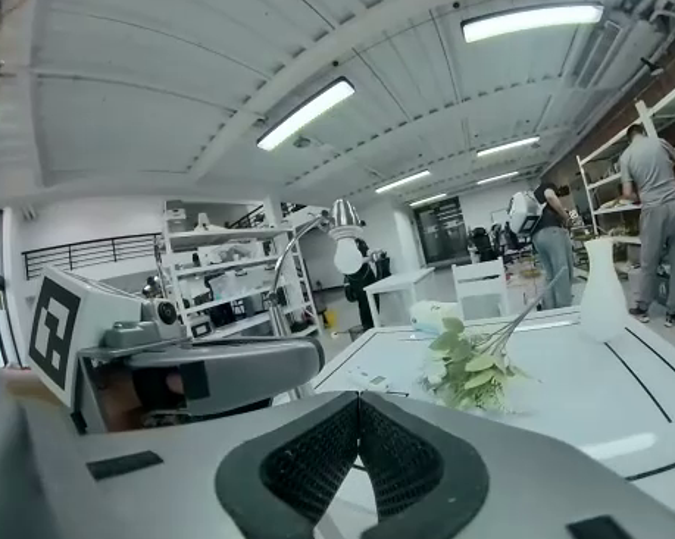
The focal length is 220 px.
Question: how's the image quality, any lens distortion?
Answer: strong fisheye distortion, slightly soft

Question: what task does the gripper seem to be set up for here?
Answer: probably arranging flowers in a vase

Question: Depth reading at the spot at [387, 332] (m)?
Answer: approx. 0.74 metres

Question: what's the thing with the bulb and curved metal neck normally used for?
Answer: It's a lamp, used to light up a work area.

